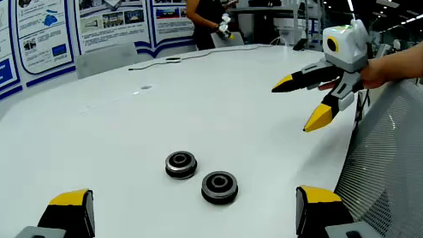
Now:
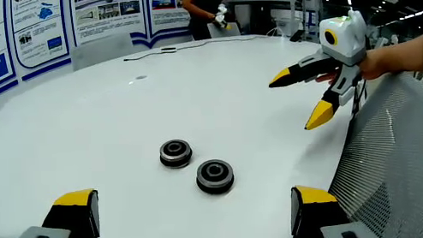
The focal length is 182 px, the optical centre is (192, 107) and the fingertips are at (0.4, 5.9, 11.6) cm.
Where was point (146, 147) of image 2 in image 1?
[150, 158]
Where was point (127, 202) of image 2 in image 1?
[130, 210]
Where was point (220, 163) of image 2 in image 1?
[224, 175]
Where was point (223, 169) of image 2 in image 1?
[227, 181]
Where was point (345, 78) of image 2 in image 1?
[345, 84]
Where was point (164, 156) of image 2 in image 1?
[170, 167]
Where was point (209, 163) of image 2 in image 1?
[214, 175]
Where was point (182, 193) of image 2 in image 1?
[186, 202]
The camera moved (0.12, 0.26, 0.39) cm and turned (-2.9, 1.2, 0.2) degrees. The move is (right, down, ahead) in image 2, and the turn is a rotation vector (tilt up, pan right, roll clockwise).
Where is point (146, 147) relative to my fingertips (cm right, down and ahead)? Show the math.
Match in image 1: (150, 158)
Lens distortion: small
Without the rotation = (150, 158) rotated by (2.9, -1.2, -0.2) degrees = (147, 149)
Shift in y = 149 − 147 = 2 px, too small to triangulate
Depth ≈ 27.5 cm
Right of the camera ≈ -7.2 cm
Down from the camera ≈ 6.3 cm
Offset = (right, down, depth) − fingertips = (-7.2, 6.3, 27.5) − (0.4, 5.9, 11.6) = (-7.6, 0.4, 15.9) cm
Between the fingers? no
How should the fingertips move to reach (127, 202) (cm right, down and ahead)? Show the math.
Match in image 1: (130, 210)
Lens distortion: too large to triangulate
Depth ≈ 18.4 cm
Right of the camera ≈ -7.7 cm
Down from the camera ≈ 11.2 cm
Offset = (right, down, depth) − fingertips = (-7.7, 11.2, 18.4) − (0.4, 5.9, 11.6) = (-8.1, 5.3, 6.8) cm
Between the fingers? no
